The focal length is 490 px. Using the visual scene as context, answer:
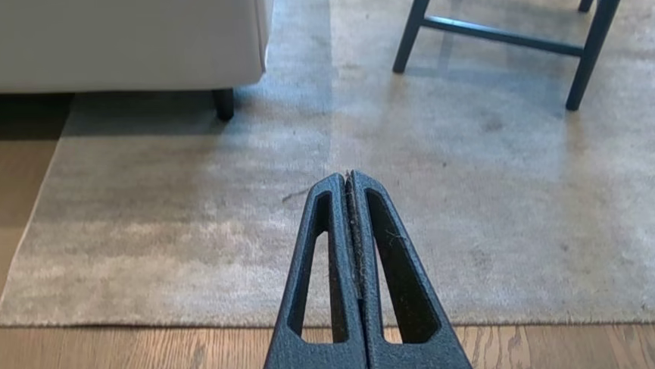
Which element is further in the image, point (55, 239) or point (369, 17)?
point (369, 17)

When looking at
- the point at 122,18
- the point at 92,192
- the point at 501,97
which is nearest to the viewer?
the point at 122,18

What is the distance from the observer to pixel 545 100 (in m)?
1.06

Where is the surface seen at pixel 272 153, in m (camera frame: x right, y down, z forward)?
(-0.109, -0.060, 0.961)

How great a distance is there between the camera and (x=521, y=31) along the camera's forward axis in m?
1.19

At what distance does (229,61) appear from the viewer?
2.699 feet

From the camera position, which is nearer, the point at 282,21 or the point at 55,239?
the point at 55,239

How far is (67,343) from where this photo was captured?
2.415ft

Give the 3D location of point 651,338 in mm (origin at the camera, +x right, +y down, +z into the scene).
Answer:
(503, 240, 766)

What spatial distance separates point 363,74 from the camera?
1101mm

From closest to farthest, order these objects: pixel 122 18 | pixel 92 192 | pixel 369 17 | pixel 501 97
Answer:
pixel 122 18
pixel 92 192
pixel 501 97
pixel 369 17

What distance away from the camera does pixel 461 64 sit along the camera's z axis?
1127mm

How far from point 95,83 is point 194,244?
331 mm

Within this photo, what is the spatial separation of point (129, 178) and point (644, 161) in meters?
0.99

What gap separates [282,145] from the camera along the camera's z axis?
0.97 metres

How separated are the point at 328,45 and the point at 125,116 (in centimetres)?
48.4

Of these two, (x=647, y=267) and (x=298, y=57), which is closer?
(x=647, y=267)

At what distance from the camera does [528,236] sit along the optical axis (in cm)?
86.1

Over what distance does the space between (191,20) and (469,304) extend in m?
0.62

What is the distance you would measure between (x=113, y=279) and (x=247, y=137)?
0.37 meters

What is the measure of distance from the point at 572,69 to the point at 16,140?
3.946 ft

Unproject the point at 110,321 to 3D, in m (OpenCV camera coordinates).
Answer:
(-0.345, 0.218, 0.750)

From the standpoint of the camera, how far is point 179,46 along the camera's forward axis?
794mm
